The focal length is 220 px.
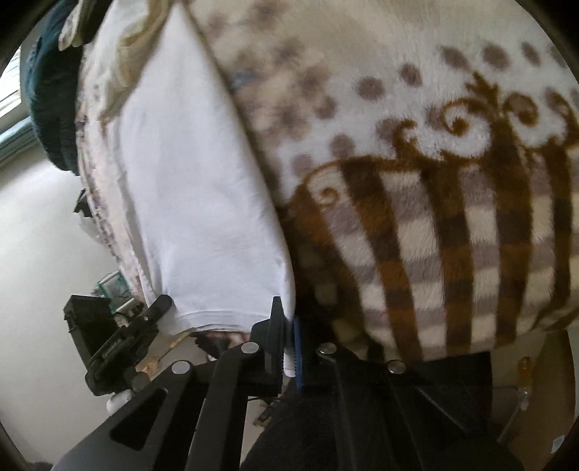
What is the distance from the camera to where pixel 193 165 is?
0.408ft

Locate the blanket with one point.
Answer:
(434, 203)

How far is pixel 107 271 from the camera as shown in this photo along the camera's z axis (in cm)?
140.9

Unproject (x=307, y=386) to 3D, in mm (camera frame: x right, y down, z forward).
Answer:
(6, 47, 64)

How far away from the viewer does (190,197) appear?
5.50 inches

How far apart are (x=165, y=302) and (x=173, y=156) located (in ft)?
0.58

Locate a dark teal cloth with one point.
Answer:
(50,109)

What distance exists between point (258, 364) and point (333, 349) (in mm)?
29

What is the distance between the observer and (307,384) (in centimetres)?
6.4

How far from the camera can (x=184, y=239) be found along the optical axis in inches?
6.45

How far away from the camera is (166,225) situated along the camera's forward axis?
17.7cm

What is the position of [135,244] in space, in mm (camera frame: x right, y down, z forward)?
(-195, -3, 230)

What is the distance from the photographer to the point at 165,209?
167 millimetres

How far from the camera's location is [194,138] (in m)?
0.11
